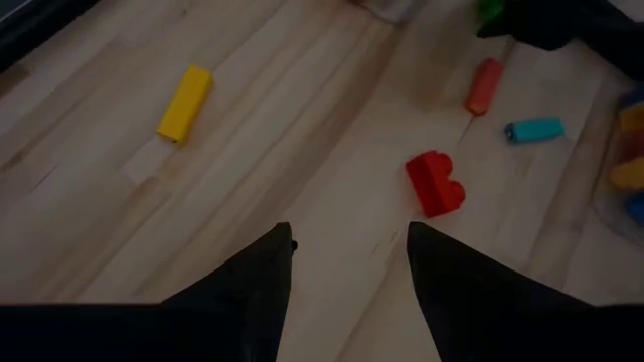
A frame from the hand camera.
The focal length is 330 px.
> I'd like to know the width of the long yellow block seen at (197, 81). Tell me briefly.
Around 2.5 centimetres, I'd say.
